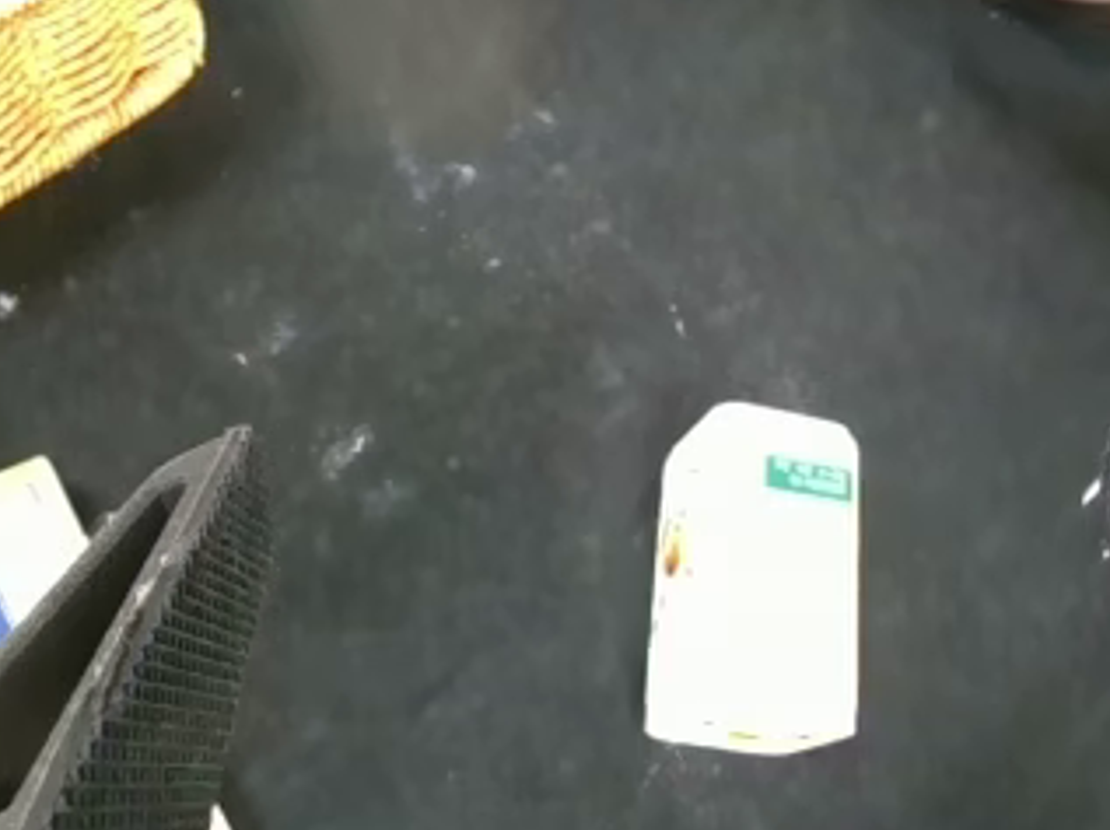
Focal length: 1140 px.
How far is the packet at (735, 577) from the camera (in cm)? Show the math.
Physical span ~ 5.1 cm
Opposite edges: (655, 572), (858, 586)
Span in the image = sqrt((858 - 655)**2 + (586 - 572)**2) = 203 px
Distance from the camera = focal length * physical span / span in the image = 1140 * 5.1 / 203 = 28.6 cm
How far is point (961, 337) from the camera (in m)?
0.36
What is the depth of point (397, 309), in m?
0.31
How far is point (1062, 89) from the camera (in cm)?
41.5
